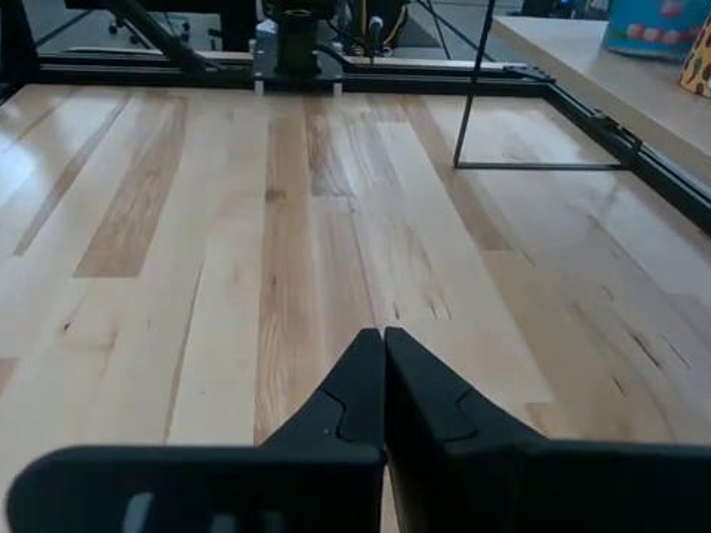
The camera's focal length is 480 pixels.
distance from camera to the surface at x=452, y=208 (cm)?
46.1 centimeters from the camera.
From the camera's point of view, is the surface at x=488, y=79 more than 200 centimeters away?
no
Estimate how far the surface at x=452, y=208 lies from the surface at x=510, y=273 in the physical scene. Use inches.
3.9 inches
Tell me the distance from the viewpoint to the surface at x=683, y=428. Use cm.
About 28.4 centimeters.
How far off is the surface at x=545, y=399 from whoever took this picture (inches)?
Around 11.5 inches.
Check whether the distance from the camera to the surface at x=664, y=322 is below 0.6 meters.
yes
